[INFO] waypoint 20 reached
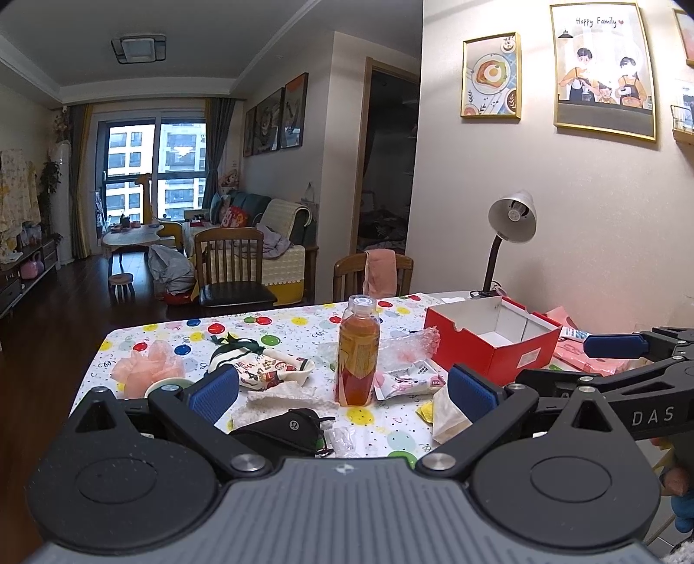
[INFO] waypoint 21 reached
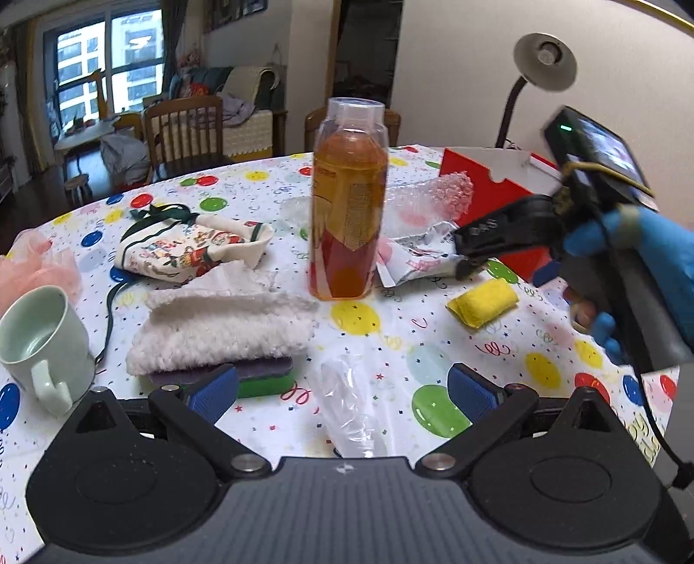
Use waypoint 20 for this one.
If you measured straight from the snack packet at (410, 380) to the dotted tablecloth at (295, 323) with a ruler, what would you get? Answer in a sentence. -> A string stretched from the snack packet at (410, 380) to the dotted tablecloth at (295, 323) would measure 35 cm.
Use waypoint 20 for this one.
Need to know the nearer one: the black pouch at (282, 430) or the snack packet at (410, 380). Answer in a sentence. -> Depth-wise, of the black pouch at (282, 430) and the snack packet at (410, 380), the nearer is the black pouch.
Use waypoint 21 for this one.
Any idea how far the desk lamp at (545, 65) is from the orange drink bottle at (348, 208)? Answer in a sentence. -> The 3D distance between the desk lamp at (545, 65) and the orange drink bottle at (348, 208) comes to 62 cm.
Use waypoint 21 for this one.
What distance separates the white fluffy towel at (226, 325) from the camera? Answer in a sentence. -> The distance from the camera to the white fluffy towel at (226, 325) is 22 cm.
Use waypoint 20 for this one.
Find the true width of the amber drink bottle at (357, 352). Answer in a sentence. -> To fit around the amber drink bottle at (357, 352), the fingers should spread 6 cm.
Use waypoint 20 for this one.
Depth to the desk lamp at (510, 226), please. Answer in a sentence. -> The desk lamp at (510, 226) lies at roughly 81 cm from the camera.
